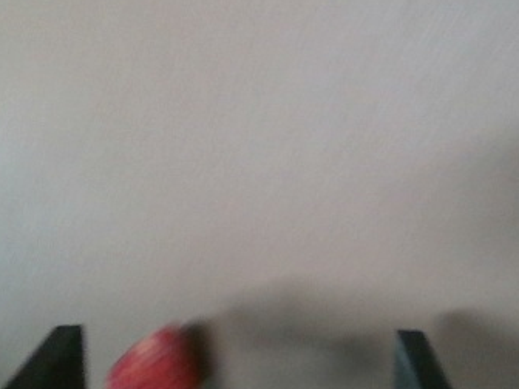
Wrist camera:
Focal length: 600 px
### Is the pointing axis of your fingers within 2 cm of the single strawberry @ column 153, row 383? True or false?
false

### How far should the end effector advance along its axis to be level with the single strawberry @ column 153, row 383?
0.040 m

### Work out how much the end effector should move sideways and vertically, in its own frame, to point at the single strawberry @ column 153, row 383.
left 0.034 m, down 0.033 m

